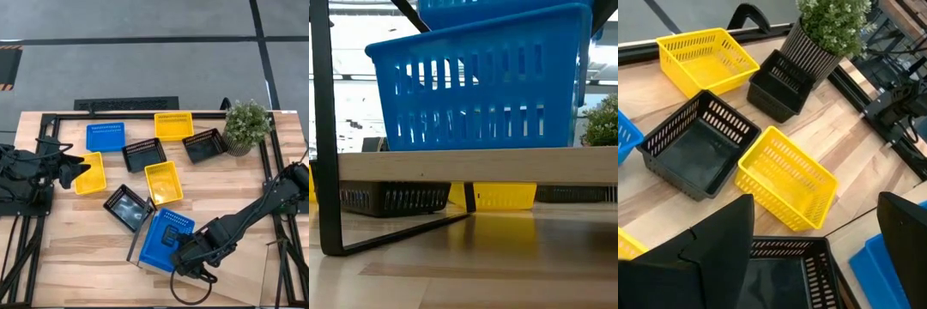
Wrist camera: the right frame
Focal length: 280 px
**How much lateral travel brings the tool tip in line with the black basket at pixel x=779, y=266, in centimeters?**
2.5 cm to the left

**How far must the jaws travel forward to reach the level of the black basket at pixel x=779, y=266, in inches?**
8.8 in

